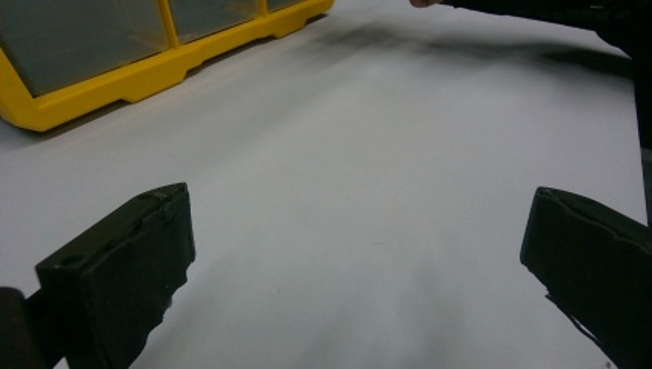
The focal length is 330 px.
delta depth the spot at pixel column 554, row 96 vs the spot at pixel column 203, row 186, in millimetres? No need to be exact. Leave out the unit.
101
At what distance from the camera does the spot at pixel column 100, row 83 appear, in millimetres? No need to be exact. Leave out the unit.
248
For the spot at pixel column 395, row 280 and the spot at pixel column 51, row 69, which is farther from the camera?
spot at pixel column 51, row 69
How far is the spot at pixel column 100, row 83 located from the spot at pixel column 554, row 96, in millimetres? No need to be exact. Leave out the unit.
383
